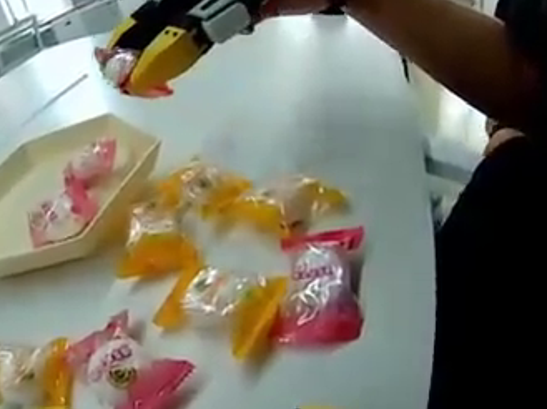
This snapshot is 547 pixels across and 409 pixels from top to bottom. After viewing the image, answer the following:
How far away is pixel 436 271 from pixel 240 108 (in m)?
0.260

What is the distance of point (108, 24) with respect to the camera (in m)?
2.863

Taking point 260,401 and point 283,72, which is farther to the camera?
point 283,72

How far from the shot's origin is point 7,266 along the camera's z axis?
7.67 inches

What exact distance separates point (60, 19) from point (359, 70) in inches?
112.35

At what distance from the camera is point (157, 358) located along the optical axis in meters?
0.166

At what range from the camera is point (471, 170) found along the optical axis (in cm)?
41.6

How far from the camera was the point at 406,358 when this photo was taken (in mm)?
161

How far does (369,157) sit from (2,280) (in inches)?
12.57

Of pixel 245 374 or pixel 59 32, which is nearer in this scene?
pixel 245 374

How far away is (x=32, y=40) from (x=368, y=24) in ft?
8.858

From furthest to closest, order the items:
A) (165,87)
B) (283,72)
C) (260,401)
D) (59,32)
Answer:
(59,32)
(283,72)
(165,87)
(260,401)

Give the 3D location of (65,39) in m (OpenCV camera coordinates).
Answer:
(-1.604, -1.446, 2.302)

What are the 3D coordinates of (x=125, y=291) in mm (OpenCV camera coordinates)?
(-92, 55, 200)

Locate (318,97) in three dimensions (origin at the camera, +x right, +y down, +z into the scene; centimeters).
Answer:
(5.4, -11.9, 38.1)

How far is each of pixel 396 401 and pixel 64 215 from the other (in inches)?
9.69

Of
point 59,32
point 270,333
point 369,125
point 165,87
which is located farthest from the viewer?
point 59,32

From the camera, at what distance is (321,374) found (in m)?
0.158

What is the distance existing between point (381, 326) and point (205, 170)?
0.159 m

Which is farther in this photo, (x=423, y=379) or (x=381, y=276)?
(x=381, y=276)

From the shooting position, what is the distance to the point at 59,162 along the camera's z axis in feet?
1.061

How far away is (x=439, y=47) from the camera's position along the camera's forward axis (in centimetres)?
26.6

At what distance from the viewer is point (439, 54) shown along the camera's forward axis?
0.890 feet
